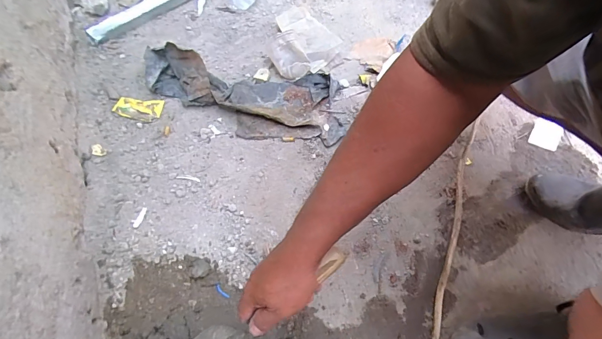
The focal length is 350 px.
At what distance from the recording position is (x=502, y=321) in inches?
19.73

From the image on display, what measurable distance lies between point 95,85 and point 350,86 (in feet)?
1.842

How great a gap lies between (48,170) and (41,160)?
0.016 m

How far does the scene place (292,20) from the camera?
2.839 feet

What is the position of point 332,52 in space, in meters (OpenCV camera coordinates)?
(0.072, -0.271, 0.811)

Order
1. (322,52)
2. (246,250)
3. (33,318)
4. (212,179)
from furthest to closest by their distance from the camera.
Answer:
(322,52) → (212,179) → (246,250) → (33,318)

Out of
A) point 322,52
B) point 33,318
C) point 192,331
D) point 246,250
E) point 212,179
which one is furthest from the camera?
point 322,52

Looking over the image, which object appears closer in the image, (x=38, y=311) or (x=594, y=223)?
(x=38, y=311)

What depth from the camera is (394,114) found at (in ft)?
1.071

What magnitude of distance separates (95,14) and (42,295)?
2.483ft

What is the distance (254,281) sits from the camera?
397 mm

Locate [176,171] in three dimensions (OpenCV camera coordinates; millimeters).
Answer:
(-236, 3, 661)

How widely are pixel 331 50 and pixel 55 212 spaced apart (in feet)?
2.046

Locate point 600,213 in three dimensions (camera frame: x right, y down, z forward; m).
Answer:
(0.476, 0.069, 0.556)

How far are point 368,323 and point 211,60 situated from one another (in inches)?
25.57

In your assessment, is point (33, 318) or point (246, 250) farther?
point (246, 250)

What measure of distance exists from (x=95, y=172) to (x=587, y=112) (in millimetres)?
766

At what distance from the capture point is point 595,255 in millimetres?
588

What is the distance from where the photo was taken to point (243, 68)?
81.4cm

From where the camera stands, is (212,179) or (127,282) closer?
(127,282)

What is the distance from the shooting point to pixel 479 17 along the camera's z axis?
25.1 cm

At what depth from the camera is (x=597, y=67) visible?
0.221 m

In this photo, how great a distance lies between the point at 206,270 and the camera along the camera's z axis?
56.5 cm
